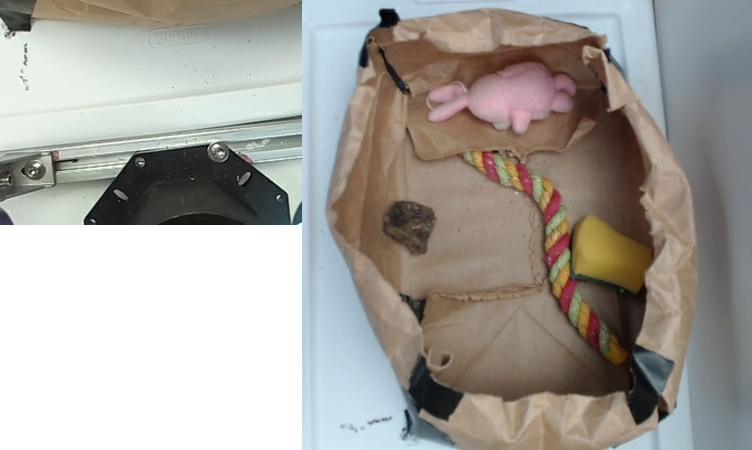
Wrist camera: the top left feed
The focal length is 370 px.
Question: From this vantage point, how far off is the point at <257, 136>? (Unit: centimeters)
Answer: 29.0

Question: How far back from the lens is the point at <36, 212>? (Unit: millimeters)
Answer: 313

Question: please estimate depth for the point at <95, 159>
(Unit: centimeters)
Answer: 29.7

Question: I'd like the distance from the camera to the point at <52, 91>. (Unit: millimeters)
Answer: 292

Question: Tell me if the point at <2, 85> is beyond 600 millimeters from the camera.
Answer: no

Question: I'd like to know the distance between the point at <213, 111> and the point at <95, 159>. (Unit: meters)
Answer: 0.102

